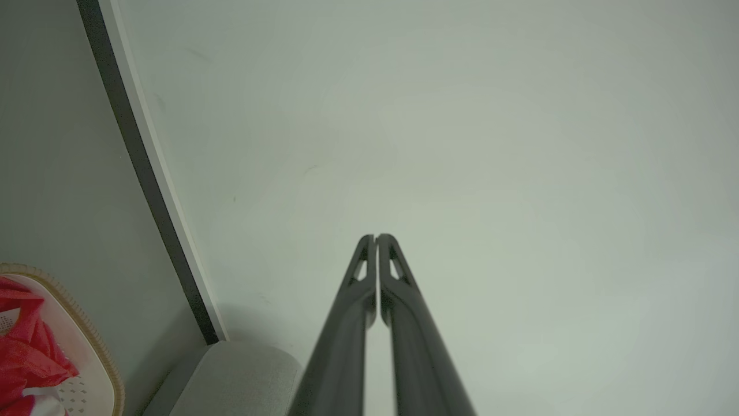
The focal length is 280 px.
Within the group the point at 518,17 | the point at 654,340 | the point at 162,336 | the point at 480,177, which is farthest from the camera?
the point at 654,340

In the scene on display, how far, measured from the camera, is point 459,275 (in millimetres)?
687

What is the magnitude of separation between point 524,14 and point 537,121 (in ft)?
0.586

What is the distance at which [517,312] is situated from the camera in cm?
73.7

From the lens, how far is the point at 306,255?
67.2 cm

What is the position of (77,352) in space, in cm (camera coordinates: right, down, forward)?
(-38.2, 17.3, 34.6)

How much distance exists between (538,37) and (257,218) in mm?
635

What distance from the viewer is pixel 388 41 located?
46.4 centimetres

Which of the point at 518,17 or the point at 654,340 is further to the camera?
the point at 654,340

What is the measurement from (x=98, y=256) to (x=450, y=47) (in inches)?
28.59

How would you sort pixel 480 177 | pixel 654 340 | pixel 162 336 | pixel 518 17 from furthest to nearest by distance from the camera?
pixel 654 340 > pixel 162 336 > pixel 480 177 > pixel 518 17

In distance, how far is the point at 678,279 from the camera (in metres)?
0.657

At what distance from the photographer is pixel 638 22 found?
43.1 centimetres

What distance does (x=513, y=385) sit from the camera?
0.880m

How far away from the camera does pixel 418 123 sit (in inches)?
20.71

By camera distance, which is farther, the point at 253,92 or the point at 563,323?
the point at 563,323

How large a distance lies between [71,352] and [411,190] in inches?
23.04

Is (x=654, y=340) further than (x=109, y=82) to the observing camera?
Yes

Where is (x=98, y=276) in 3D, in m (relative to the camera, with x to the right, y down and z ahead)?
(-0.494, 0.102, 0.494)

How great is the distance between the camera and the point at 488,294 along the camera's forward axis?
0.712 meters

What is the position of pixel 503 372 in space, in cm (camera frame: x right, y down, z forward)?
(41.6, 47.0, 85.5)

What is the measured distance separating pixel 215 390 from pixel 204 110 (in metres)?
0.574

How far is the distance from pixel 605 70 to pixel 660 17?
0.110 metres
